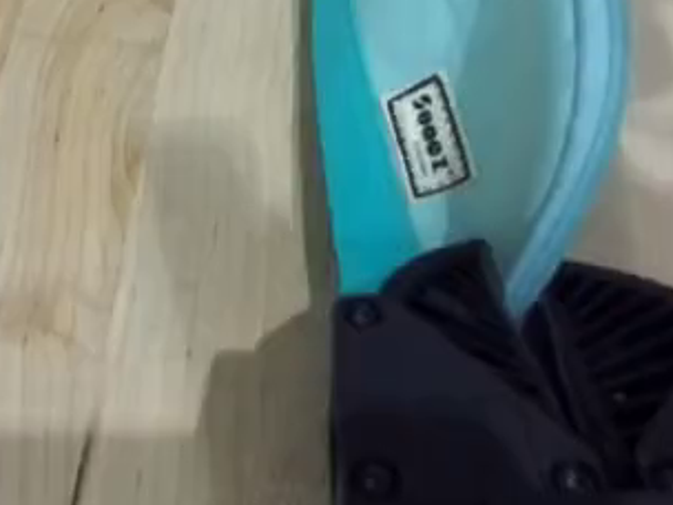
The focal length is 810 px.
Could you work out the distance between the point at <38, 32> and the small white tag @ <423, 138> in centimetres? 12.8
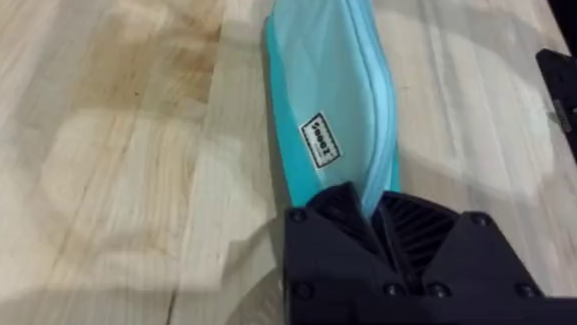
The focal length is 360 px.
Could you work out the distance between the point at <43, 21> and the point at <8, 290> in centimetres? 19.3
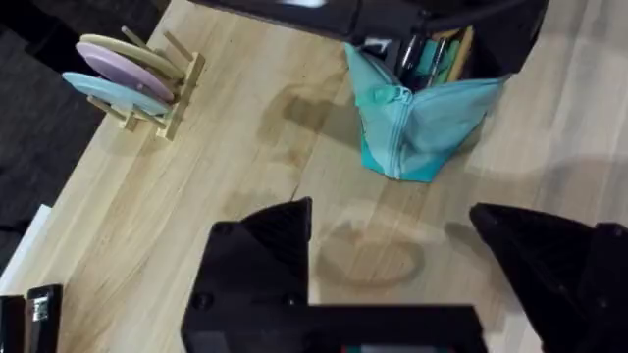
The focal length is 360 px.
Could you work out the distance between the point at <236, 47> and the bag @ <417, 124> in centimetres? 29.6
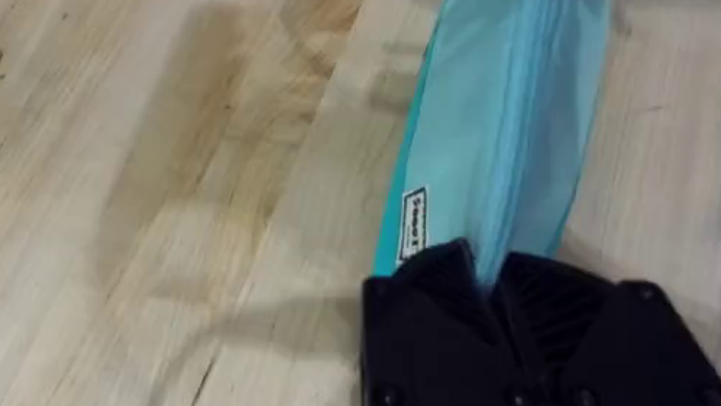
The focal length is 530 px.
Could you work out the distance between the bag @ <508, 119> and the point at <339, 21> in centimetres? 16.8
